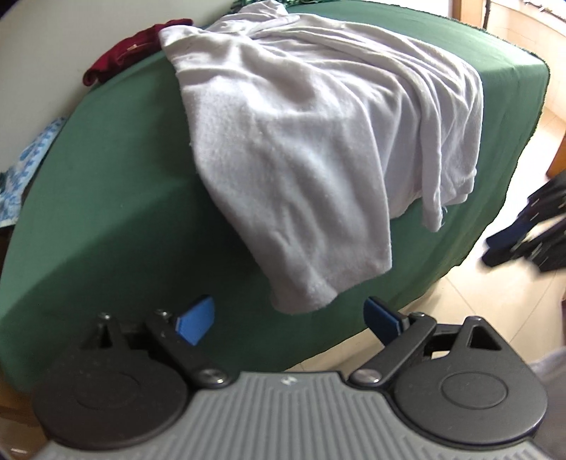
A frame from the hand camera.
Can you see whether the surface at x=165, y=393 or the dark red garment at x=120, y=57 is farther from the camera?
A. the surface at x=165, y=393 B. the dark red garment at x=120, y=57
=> B
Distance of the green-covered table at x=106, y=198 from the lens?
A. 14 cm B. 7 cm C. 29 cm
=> A
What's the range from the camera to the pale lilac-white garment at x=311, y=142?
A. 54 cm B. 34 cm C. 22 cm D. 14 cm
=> D
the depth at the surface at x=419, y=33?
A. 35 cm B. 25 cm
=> B
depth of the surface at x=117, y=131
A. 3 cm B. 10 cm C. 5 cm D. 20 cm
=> D
